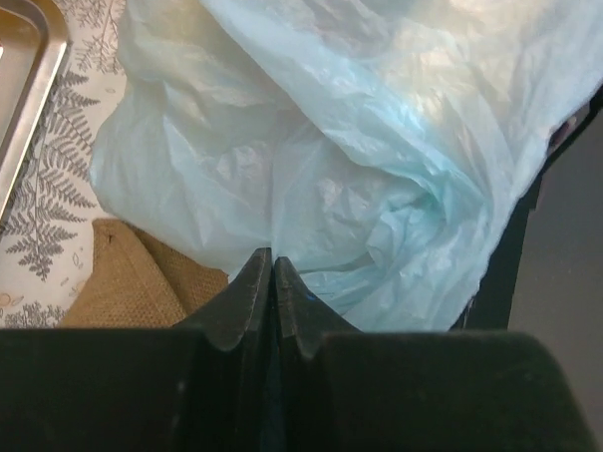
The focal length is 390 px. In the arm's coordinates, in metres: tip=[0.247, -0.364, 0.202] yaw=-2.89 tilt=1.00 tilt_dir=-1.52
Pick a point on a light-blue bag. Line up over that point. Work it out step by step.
Light-blue bag: at (351, 123)
Spot straight below the gripper: (208, 258)
Gap right in the picture ≈ 0.013 m
Gap up in the picture ≈ 0.044 m
Picture right, in the arm's axes = (cos(yaw), sin(yaw)) = (cos(-2.89), sin(-2.89)) = (-0.969, -0.249)
Picture up, in the arm's axes = (-sin(yaw), cos(yaw)) = (0.249, -0.969)
Move = gap right · picture right + gap up · picture up = 0.013 · (-0.969, -0.249) + 0.044 · (0.249, -0.969) = (-0.002, -0.046) m
Target = tip + move = (0.247, -0.364) + (-0.002, -0.046) = (0.245, -0.410) m
Distance to move = √((-0.002)² + (-0.046)²) = 0.046 m
Lined up before the move (within 0.02 m)? 0.046 ≥ 0.02, so no
